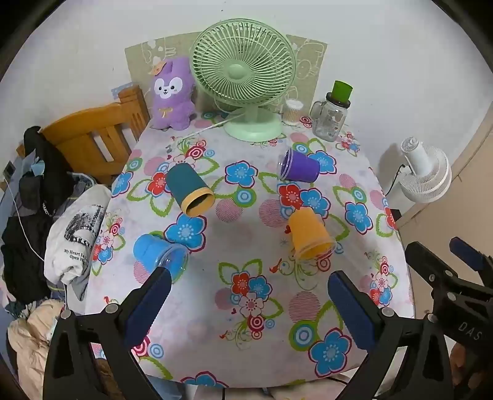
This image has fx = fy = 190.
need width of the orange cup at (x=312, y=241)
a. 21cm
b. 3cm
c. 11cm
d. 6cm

d

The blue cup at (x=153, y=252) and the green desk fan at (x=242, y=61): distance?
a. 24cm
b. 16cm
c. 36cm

c

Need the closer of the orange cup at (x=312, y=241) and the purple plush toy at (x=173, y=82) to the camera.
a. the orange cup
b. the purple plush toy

a

